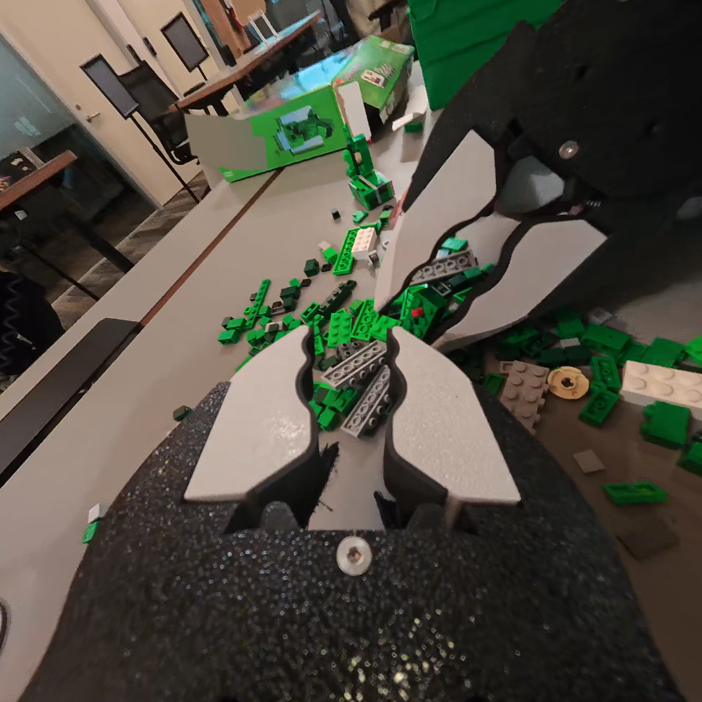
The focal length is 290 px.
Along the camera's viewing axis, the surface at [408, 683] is 4cm out.
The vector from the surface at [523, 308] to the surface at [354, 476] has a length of 12cm.
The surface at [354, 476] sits 16cm from the camera.
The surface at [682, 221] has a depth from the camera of 17cm.
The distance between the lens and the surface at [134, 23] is 307cm.
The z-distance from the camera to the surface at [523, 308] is 14cm.
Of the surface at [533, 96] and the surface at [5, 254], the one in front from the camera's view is the surface at [533, 96].
